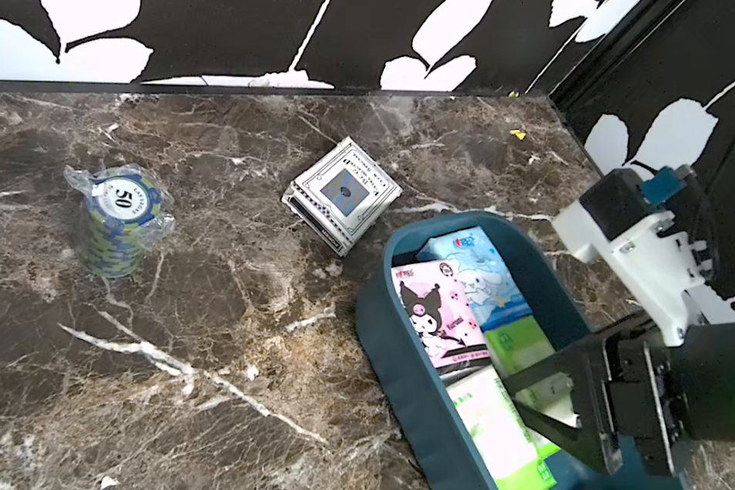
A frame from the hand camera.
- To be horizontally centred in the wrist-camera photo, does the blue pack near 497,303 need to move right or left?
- Left.
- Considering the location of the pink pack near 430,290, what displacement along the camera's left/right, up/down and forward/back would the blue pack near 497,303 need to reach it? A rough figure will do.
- 0.05 m left / 0.01 m up / 0.02 m back.
